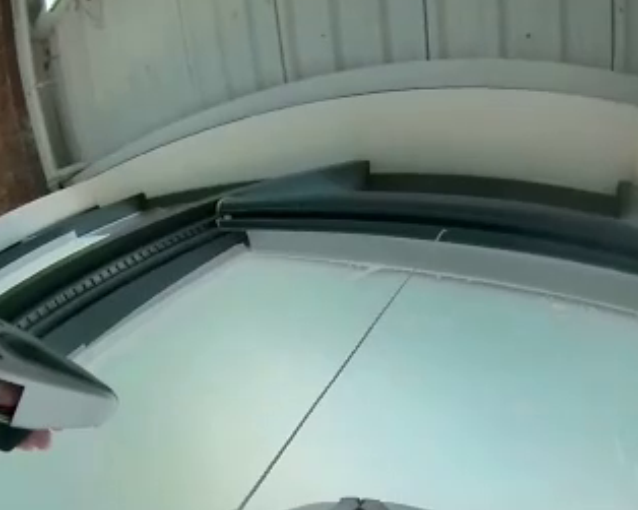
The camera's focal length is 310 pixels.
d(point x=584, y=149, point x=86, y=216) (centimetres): 239.9
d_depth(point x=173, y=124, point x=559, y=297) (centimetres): 150.9
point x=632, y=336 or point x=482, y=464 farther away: point x=632, y=336
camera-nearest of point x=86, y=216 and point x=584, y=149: point x=584, y=149
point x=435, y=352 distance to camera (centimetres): 26.9
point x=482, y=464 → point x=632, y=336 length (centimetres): 27.6
